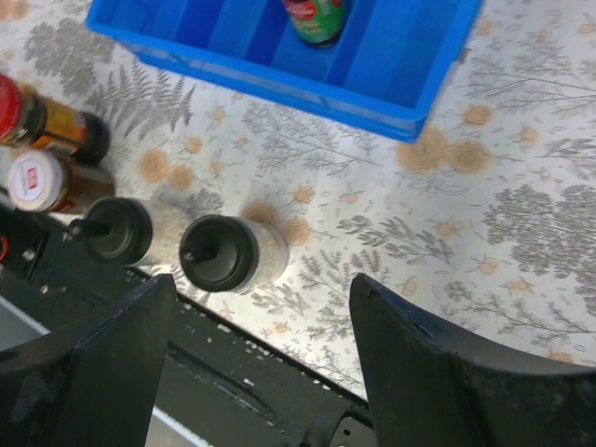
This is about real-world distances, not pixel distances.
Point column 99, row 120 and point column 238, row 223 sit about 27cm from each other.
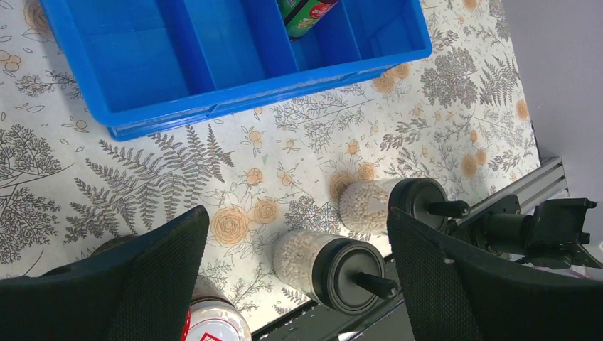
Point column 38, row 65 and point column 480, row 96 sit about 61cm from each other.
